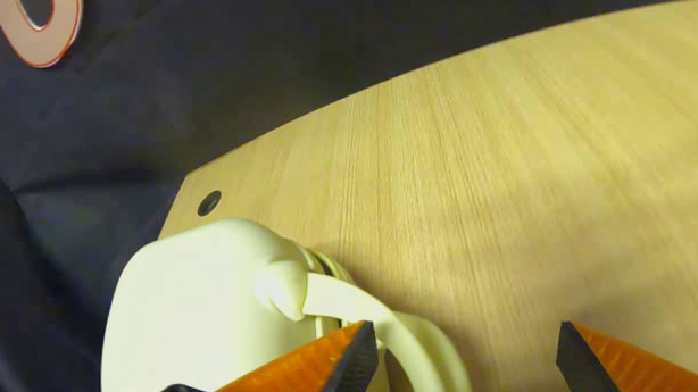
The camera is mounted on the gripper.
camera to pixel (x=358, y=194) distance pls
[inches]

~14.6 inches

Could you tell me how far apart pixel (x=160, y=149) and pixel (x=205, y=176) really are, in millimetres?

~98 millimetres

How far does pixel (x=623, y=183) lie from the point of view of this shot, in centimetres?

~21.8 centimetres

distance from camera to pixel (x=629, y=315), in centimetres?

~16.3 centimetres

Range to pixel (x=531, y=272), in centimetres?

~22.3 centimetres

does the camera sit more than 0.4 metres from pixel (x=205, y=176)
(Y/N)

Y

